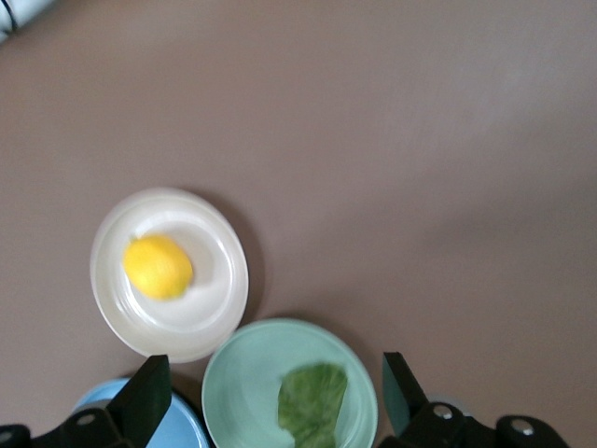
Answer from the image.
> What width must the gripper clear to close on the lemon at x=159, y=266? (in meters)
0.078
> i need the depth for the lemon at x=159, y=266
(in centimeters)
37.8
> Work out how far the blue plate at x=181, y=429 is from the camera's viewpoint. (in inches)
17.5
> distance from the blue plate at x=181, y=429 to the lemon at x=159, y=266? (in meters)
0.221
